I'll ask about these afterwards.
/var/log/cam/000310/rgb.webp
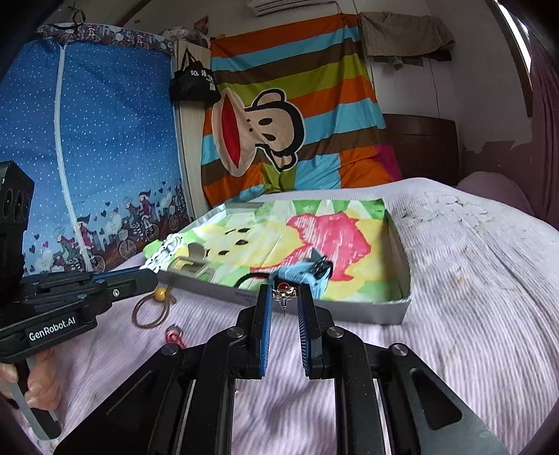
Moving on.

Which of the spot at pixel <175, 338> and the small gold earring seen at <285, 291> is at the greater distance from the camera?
I think the spot at pixel <175, 338>.

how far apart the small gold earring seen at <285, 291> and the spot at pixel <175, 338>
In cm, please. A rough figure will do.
~15 cm

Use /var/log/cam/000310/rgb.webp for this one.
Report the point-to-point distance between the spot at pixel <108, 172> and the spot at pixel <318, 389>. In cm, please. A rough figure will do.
Looks like 104 cm.

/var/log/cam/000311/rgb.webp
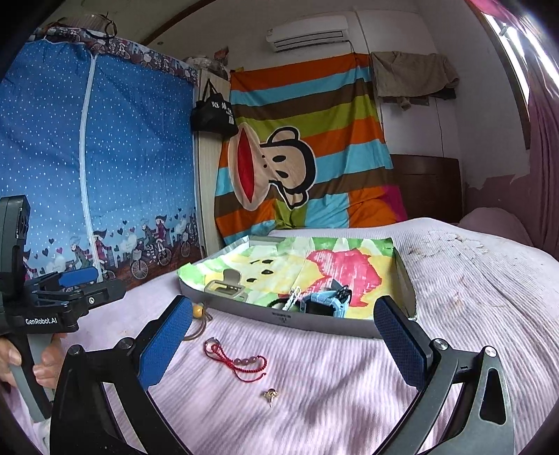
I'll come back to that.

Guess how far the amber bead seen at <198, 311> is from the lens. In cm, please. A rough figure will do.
It's about 26 cm away.

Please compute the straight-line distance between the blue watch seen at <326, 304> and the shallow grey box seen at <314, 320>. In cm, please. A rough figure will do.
~2 cm

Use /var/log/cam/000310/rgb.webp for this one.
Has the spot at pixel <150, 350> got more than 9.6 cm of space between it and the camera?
Yep.

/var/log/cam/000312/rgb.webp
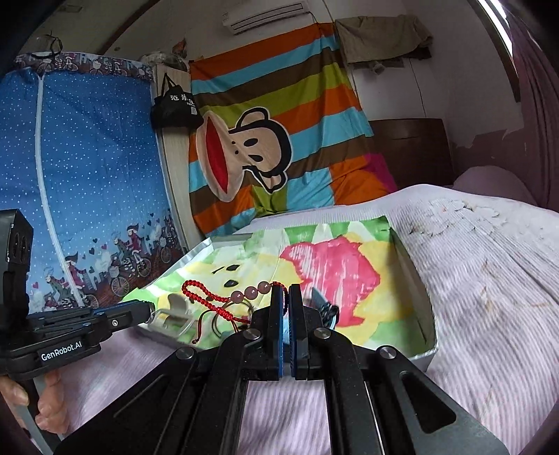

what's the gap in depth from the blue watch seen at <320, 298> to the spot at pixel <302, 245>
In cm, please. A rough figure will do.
The gap is 13 cm.

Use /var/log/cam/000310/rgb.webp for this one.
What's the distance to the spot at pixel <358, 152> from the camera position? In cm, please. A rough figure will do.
123 cm or so.

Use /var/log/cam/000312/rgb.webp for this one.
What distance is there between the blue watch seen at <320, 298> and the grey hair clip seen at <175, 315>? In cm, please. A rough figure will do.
My estimate is 16 cm.

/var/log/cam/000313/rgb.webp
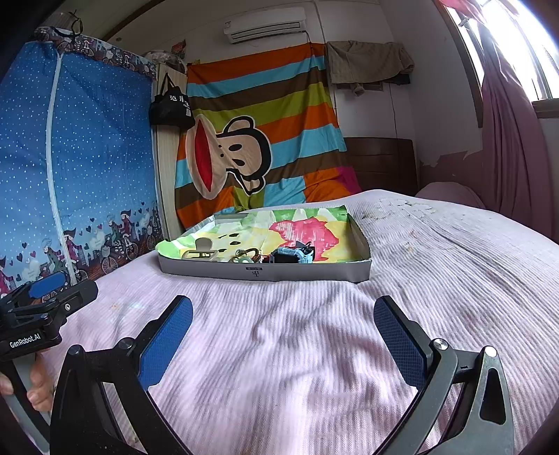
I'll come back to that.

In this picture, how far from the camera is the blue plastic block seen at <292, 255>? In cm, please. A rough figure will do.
That's 29 cm.

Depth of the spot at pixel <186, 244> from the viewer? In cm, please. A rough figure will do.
About 41 cm from the camera.

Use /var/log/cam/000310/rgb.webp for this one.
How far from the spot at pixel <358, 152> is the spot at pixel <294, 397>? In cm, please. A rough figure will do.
Best guess: 136 cm.

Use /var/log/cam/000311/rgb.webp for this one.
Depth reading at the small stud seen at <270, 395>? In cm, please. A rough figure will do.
About 16 cm from the camera.

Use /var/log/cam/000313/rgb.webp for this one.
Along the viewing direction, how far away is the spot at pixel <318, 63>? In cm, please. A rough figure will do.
It's about 141 cm away.

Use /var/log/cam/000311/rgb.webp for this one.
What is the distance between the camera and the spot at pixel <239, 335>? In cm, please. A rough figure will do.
I'd say 24 cm.

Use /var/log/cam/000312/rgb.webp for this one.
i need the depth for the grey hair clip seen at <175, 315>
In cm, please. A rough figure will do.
Around 21 cm.

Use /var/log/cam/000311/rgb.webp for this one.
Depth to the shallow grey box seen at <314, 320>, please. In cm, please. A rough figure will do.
It's about 23 cm away.

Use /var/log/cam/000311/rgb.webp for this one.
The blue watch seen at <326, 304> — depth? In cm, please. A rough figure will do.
Roughly 24 cm from the viewpoint.

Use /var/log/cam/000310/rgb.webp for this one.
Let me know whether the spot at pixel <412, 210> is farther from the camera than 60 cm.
Nope.

